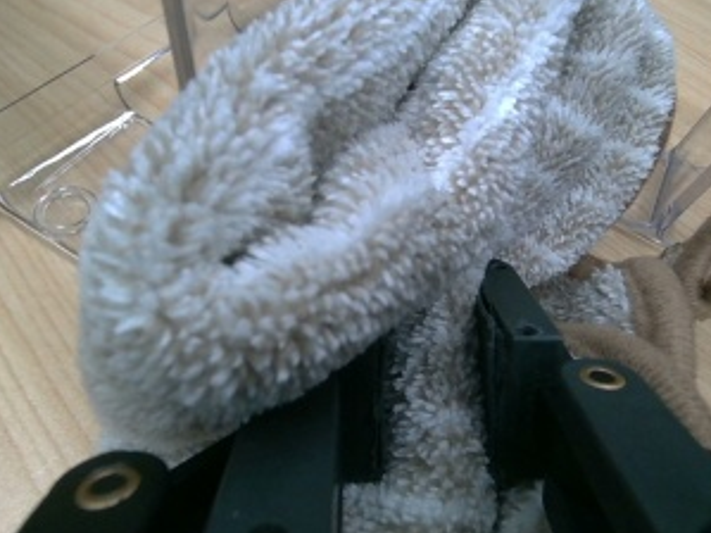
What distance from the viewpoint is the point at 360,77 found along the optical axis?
0.07 metres

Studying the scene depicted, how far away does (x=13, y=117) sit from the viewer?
0.16 meters

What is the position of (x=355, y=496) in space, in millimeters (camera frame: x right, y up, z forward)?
(0, -34, 76)

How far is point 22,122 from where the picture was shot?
156 mm

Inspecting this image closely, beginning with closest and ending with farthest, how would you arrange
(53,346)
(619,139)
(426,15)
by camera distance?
(426,15) → (619,139) → (53,346)

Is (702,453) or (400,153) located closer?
(702,453)

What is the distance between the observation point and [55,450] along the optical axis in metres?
0.11

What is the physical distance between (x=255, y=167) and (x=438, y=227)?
0.03m

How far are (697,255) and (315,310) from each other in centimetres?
11.1

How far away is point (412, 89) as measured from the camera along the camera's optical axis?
0.08 metres

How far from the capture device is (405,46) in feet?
0.25

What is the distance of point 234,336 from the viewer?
0.06m

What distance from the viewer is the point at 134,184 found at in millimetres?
65

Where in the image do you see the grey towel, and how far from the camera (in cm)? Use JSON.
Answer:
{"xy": [374, 198], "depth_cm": 7.2}

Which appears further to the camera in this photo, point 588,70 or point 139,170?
point 588,70

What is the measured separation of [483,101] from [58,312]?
0.11 meters

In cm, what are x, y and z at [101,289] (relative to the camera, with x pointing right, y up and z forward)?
(-3.0, -0.3, 6.3)
